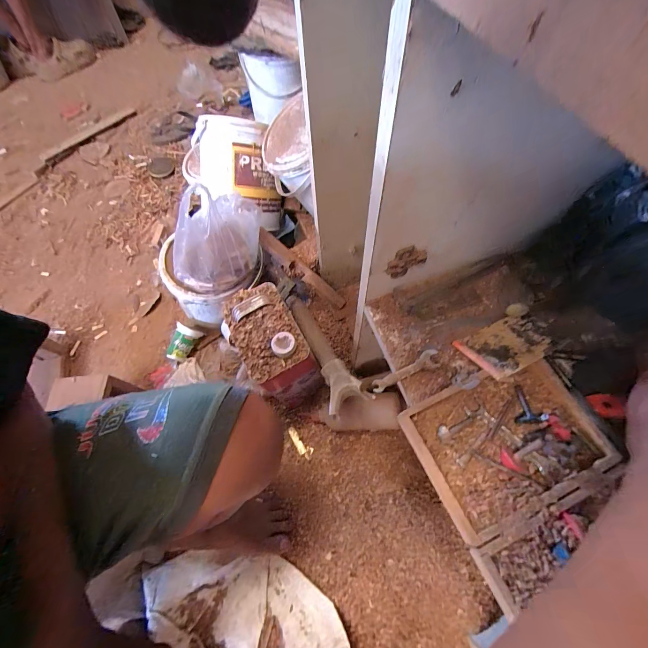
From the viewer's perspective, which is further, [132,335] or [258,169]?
[132,335]

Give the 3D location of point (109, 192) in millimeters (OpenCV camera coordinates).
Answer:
(-820, -503, 1210)

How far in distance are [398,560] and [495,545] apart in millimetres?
307

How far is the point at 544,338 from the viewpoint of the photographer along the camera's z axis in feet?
1.16

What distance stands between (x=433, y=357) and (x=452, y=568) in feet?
1.19

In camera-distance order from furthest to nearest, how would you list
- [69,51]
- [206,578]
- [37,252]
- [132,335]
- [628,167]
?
[69,51]
[37,252]
[132,335]
[206,578]
[628,167]

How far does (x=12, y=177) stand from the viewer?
1298 mm

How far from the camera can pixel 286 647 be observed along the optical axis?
53.3 cm

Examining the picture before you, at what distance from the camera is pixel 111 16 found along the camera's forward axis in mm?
1783

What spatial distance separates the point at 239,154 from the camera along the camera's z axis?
63.5 cm

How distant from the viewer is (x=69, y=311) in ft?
3.13

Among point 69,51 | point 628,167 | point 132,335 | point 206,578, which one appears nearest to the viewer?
point 628,167

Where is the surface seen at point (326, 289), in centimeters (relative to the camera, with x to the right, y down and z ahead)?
(0.5, -7.5, 68.4)

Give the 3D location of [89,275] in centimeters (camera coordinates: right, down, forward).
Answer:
(-76.1, -15.6, 102.6)

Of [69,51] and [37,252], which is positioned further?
[69,51]

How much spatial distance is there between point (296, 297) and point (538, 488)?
20.99 inches

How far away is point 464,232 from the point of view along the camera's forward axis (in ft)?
1.10

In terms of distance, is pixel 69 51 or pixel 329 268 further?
pixel 69 51

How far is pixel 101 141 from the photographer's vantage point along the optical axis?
53.94 inches

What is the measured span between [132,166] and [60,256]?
45.0cm

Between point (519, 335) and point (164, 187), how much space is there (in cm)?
126.6

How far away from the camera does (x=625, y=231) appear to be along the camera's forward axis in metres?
0.31

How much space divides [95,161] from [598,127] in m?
1.71
